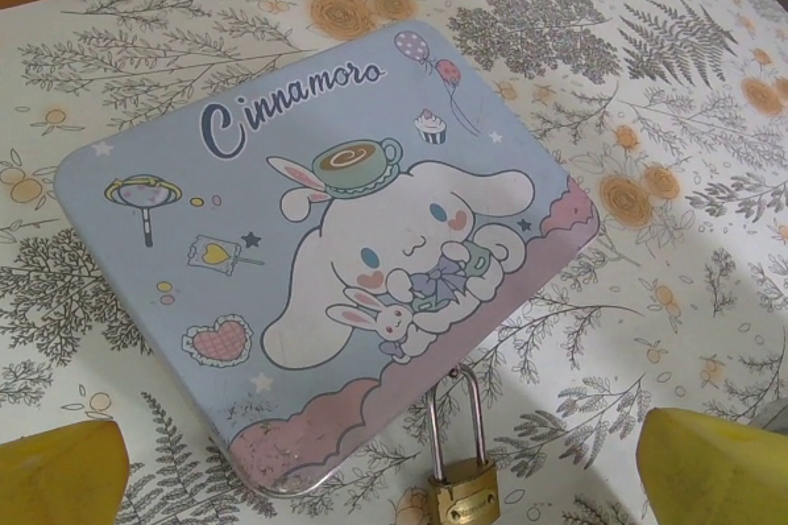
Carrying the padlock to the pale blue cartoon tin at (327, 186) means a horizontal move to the left in the frame.
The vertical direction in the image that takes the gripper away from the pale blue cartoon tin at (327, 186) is down.
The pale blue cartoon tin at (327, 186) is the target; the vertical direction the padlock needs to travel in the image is up.
